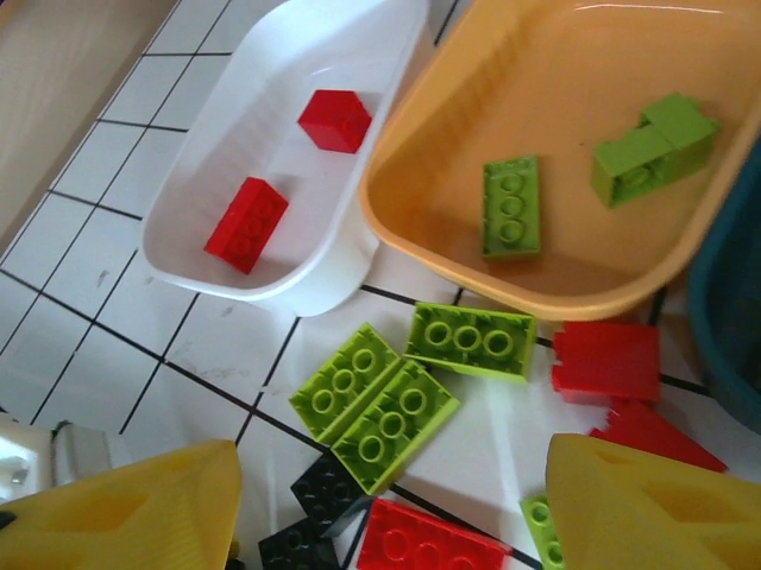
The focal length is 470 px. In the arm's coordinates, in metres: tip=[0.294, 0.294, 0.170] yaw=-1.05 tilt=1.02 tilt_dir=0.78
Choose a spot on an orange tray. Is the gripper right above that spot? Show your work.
Orange tray: pixel (545, 77)
Going straight down, the gripper lands at: (517, 510)
Error right in the picture: about 0.060 m
Error up in the picture: about 0.259 m
Picture right, in the arm's axes = (cos(yaw), sin(yaw)) = (cos(-1.05), sin(-1.05)) = (0.498, -0.867)
Picture up, in the arm's axes = (-sin(yaw), cos(yaw)) = (0.867, 0.498)
Move = error right * picture right + error up * picture up = 0.060 * (0.498, -0.867) + 0.259 * (0.867, 0.498) = (0.254, 0.077) m
New position = tip + move = (0.294, 0.294) + (0.254, 0.077) = (0.548, 0.371) m
Distance to move = sqrt(0.254^2 + 0.077^2) = 0.265 m
Lined up (within 0.02 m)? 0.265 >= 0.02, so no
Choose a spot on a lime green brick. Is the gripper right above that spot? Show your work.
Lime green brick: pixel (413, 406)
Going straight down, the gripper lands at: (517, 510)
Error right in the picture: about -0.043 m
Error up in the picture: about 0.050 m
Picture right, in the arm's axes = (cos(yaw), sin(yaw)) = (cos(-1.05), sin(-1.05)) = (0.498, -0.867)
Picture up, in the arm's axes = (-sin(yaw), cos(yaw)) = (0.867, 0.498)
Move = error right * picture right + error up * picture up = -0.043 * (0.498, -0.867) + 0.050 * (0.867, 0.498) = (0.022, 0.062) m
New position = tip + move = (0.294, 0.294) + (0.022, 0.062) = (0.316, 0.356) m
Distance to move = sqrt(0.022^2 + 0.062^2) = 0.066 m
Lined up (within 0.02 m)? 0.066 >= 0.02, so no
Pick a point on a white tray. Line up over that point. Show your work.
White tray: pixel (369, 46)
Going straight down, the gripper lands at: (517, 510)
Error right in the picture: about -0.059 m
Error up in the picture: about 0.331 m
Picture right, in the arm's axes = (cos(yaw), sin(yaw)) = (cos(-1.05), sin(-1.05)) = (0.498, -0.867)
Picture up, in the arm's axes = (-sin(yaw), cos(yaw)) = (0.867, 0.498)
Move = error right * picture right + error up * picture up = -0.059 * (0.498, -0.867) + 0.331 * (0.867, 0.498) = (0.258, 0.216) m
New position = tip + move = (0.294, 0.294) + (0.258, 0.216) = (0.552, 0.510) m
Distance to move = sqrt(0.258^2 + 0.216^2) = 0.336 m
Already lined up (within 0.02 m)? 0.336 >= 0.02, so no
